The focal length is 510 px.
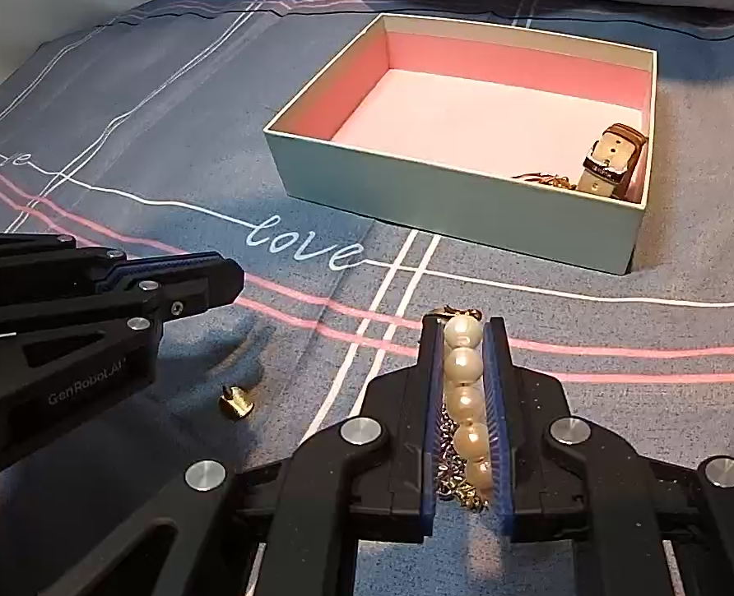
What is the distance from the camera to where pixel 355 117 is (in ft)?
1.09

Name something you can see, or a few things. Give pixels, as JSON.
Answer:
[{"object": "pearl bracelet", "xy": [466, 395]}]

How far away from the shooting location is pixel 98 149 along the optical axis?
14.88 inches

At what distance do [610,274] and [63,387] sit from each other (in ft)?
0.74

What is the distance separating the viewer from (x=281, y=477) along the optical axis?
0.254 feet

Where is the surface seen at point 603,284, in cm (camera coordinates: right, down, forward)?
(11.0, -0.4, 22.0)

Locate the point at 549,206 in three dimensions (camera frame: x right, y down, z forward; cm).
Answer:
(7.9, -3.9, 20.9)

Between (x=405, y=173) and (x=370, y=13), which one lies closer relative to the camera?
(x=405, y=173)

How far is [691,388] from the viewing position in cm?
17.3

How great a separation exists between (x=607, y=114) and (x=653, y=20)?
0.15 meters

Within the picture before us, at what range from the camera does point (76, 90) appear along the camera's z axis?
0.48 m

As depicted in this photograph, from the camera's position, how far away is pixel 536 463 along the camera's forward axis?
0.251 feet

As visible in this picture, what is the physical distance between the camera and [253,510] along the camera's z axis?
7.4cm

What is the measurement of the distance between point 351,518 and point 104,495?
175 mm

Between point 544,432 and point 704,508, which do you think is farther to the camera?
point 544,432

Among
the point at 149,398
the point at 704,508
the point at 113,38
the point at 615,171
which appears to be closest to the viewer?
the point at 704,508

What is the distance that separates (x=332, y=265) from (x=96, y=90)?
15.62 inches

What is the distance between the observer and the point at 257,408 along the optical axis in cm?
21.5
